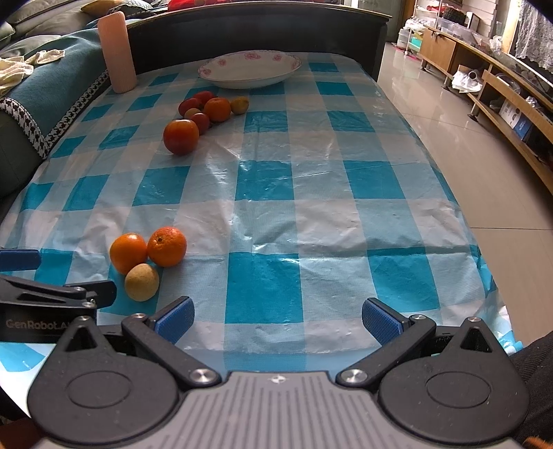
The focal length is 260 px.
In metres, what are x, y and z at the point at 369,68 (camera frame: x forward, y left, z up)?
(0.487, -0.220, 0.410)

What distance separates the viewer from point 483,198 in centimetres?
65.1

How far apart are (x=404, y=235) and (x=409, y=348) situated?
0.16 m

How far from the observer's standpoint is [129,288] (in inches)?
6.45

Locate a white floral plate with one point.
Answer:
(249, 69)

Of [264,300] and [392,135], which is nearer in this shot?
[264,300]

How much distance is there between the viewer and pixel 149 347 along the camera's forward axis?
0.07 meters

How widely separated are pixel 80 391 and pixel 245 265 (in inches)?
6.28

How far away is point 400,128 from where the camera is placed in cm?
30.4

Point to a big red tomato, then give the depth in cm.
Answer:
(181, 135), 25.0 cm

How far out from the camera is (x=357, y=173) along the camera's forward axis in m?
0.25

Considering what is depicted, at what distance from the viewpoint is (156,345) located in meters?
0.07

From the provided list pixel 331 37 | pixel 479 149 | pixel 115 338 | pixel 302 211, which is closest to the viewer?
pixel 115 338

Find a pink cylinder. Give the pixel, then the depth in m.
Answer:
(117, 51), 0.327 m

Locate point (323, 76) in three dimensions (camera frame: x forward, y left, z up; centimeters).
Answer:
(40.0, -8.4, 30.2)

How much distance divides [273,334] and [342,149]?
0.21m

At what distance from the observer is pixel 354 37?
1.387ft

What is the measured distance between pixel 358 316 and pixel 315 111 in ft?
0.91

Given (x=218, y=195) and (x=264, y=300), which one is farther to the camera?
(x=218, y=195)

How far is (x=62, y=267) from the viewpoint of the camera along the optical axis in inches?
7.47
